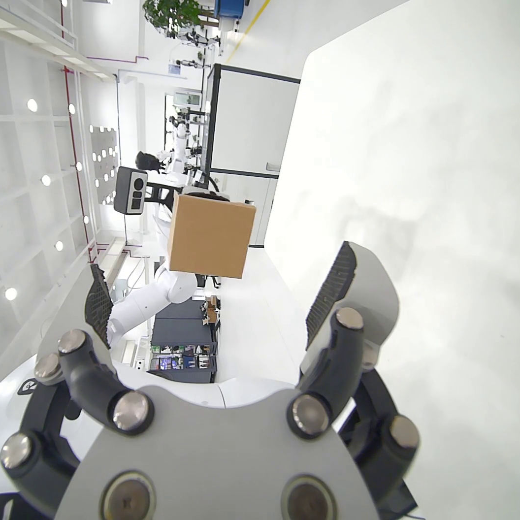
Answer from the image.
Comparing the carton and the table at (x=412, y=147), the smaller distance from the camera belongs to the carton.
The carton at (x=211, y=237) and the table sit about 312 mm from each other.
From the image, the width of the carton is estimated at 86 mm.
